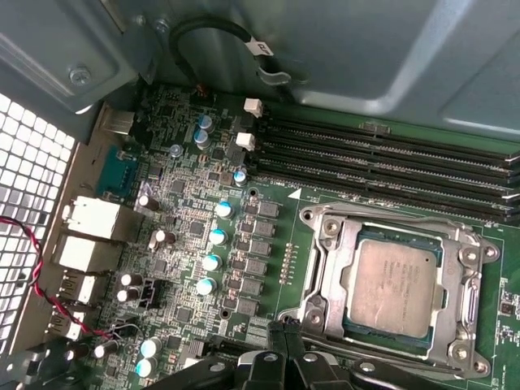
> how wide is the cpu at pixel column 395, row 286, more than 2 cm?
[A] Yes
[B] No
A
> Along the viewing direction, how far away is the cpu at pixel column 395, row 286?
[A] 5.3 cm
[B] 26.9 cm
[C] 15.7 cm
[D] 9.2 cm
C
